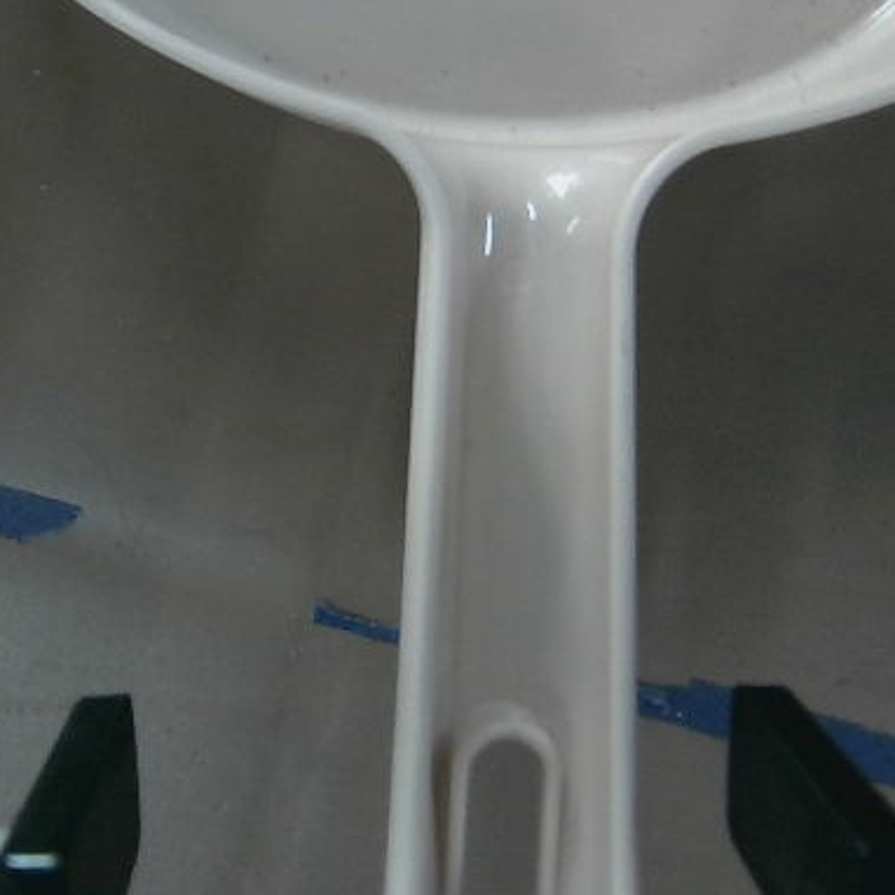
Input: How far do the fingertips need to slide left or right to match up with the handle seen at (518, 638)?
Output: 1.1 cm to the right.
